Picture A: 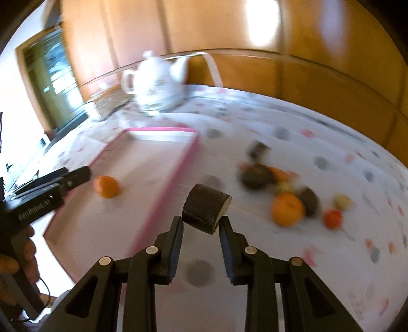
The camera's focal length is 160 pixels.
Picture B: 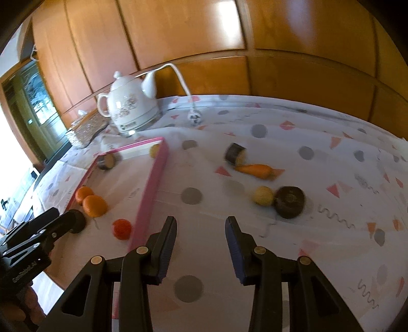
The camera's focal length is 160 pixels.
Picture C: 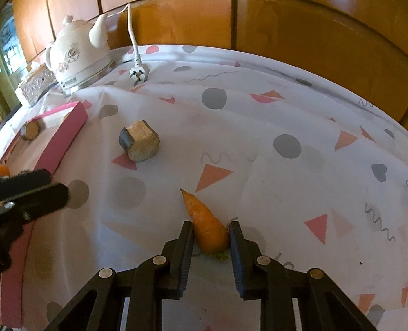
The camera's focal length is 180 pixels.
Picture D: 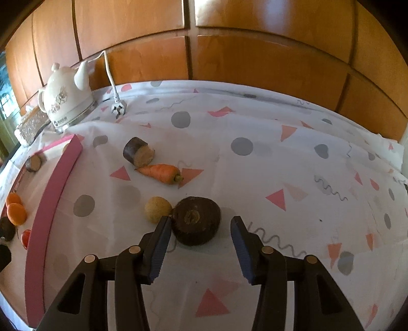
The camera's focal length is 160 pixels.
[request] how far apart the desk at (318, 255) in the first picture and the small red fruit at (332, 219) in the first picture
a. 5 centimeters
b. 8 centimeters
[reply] a.
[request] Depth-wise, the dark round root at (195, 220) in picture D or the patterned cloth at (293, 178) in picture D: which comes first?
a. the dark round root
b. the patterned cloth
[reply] a.
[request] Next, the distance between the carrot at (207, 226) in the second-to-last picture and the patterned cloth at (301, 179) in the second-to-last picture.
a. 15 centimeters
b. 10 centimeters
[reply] b.
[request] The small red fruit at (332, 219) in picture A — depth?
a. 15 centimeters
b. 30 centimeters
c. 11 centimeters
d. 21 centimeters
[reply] a.
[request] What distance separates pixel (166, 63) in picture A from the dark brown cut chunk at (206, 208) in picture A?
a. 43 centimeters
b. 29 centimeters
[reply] a.
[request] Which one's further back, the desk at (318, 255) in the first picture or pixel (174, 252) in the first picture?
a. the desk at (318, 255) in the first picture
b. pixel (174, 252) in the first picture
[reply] a.
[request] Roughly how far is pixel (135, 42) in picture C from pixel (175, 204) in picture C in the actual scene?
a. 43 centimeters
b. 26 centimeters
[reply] b.
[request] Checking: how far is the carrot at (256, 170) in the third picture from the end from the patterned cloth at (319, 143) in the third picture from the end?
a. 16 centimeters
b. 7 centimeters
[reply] a.
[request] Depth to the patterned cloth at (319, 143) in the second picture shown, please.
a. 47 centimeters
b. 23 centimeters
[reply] b.
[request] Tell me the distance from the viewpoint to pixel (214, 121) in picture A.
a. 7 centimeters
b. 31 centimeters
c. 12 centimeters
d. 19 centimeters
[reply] b.
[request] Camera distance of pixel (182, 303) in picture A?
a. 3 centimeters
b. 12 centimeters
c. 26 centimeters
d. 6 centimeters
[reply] b.
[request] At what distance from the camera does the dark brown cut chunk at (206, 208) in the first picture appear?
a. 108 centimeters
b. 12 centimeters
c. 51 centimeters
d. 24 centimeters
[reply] b.
